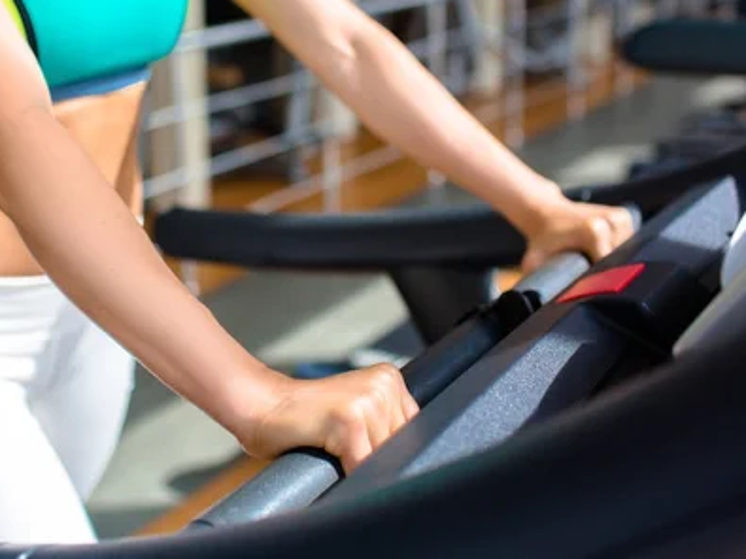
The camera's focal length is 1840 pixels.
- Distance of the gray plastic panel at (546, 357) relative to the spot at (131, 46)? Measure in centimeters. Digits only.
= 64.0
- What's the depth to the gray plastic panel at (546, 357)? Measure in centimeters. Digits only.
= 154.2
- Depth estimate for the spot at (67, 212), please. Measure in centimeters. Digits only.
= 160.4
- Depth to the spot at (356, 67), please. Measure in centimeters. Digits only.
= 213.9
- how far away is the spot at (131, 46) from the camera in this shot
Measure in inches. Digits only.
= 77.4
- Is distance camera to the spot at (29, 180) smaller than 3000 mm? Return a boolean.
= True
